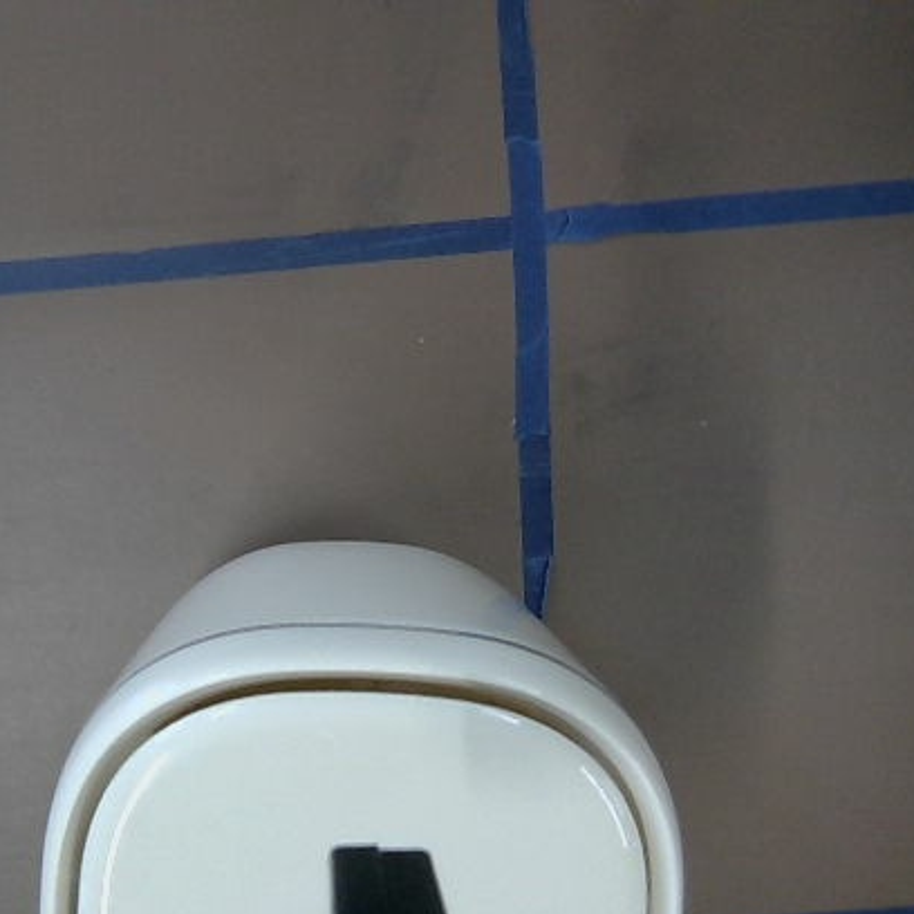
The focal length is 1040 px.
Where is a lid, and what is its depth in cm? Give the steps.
Pixel: (216, 827)
Edges: (81, 861), (644, 861)
Span in the image = 644 − 81 = 563 px
Physical span ≈ 11.0 cm
Depth = focal length × physical span / span in the image = 1040 × 11.0 / 563 = 20.3 cm
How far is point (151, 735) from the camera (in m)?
0.200
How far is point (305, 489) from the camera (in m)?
0.324
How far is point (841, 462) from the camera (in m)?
0.320
